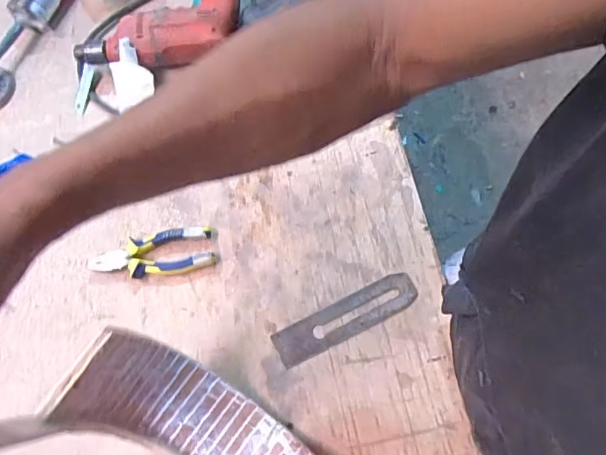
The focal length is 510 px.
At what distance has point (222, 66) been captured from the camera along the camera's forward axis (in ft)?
0.923

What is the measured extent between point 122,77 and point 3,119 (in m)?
0.186

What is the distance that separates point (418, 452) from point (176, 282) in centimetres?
34.7

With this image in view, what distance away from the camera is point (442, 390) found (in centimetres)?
57.7

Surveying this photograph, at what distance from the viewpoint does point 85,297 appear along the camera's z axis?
63.3 centimetres

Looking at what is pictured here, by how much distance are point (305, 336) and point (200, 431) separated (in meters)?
0.157

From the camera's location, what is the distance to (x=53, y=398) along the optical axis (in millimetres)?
416

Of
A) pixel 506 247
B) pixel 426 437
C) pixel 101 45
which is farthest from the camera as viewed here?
pixel 101 45

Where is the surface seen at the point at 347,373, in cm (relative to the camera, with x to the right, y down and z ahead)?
(5.3, 17.1, 59.2)

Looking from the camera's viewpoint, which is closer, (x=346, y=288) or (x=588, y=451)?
(x=588, y=451)

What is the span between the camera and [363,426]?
1.887 ft

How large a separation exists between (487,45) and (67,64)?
0.641m

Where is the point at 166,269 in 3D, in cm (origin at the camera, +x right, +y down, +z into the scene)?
(-16.9, 5.2, 62.4)

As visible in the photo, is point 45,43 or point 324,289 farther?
point 45,43

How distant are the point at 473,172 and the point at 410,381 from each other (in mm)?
1024

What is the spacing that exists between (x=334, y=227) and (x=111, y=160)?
1.298 feet

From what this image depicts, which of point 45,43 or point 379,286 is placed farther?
point 45,43

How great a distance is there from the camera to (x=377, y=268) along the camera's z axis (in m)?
0.625

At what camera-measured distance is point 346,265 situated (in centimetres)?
62.9

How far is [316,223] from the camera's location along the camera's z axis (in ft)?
2.109

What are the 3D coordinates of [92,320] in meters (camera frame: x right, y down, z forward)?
(-0.258, 0.114, 0.618)

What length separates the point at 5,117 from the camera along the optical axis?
71.3 cm

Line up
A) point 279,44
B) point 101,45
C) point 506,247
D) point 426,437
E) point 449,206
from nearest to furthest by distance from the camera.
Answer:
point 279,44
point 506,247
point 426,437
point 101,45
point 449,206
